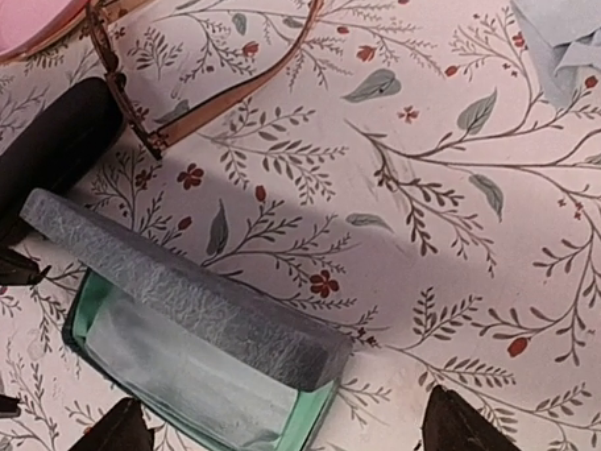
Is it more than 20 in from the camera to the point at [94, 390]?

no

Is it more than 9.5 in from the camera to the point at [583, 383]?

no

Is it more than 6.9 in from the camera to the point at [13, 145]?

yes

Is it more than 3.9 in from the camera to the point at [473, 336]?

yes

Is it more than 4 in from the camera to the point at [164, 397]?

yes

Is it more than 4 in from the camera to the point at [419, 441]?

yes

